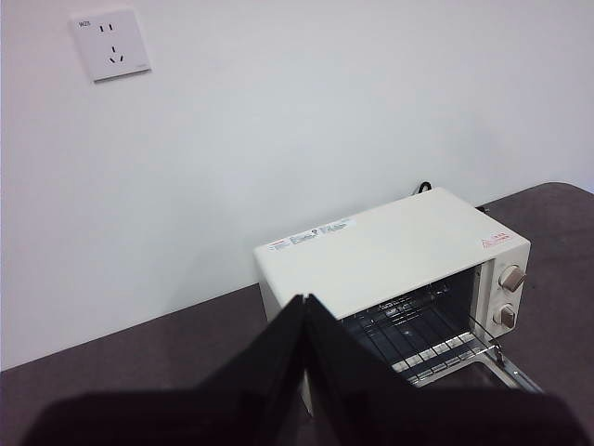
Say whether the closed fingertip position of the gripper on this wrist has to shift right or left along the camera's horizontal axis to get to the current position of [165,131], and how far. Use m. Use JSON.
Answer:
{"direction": "left", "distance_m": 0.239}

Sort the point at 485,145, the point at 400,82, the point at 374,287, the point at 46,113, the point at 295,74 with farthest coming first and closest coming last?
the point at 485,145, the point at 400,82, the point at 295,74, the point at 46,113, the point at 374,287

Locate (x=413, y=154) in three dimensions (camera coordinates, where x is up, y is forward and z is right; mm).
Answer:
(154, 942, 245)

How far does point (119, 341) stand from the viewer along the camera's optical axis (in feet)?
2.762

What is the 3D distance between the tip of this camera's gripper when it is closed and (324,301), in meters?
0.436

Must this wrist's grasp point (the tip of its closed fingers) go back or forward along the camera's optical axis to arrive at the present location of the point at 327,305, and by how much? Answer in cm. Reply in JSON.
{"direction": "forward", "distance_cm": 42.4}

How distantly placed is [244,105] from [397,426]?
75.3 centimetres

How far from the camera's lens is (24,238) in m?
0.727

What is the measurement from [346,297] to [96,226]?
1.594 ft

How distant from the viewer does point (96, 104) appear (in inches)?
26.48

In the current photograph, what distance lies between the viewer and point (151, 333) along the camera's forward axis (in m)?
0.848

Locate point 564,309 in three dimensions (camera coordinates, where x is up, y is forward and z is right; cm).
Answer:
(-15.4, 75.7, 46.6)

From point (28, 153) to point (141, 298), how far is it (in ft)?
1.121

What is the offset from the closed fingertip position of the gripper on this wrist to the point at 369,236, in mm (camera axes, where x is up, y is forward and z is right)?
(9, 546, 104)

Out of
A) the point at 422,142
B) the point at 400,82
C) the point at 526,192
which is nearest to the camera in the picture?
the point at 400,82

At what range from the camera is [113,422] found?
2.07 inches

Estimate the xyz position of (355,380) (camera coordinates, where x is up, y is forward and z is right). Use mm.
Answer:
(-30, 80, 10)

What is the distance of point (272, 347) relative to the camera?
0.311ft

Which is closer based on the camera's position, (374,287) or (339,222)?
(374,287)

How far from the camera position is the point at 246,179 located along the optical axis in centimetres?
82.4

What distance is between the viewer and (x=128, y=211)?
77.0 cm

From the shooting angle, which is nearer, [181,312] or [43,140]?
[43,140]

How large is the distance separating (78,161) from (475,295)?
0.669 meters

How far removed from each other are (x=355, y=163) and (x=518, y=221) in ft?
1.412

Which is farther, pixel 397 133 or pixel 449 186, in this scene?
pixel 449 186

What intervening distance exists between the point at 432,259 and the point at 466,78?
0.497 metres

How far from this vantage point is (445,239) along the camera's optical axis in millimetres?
634
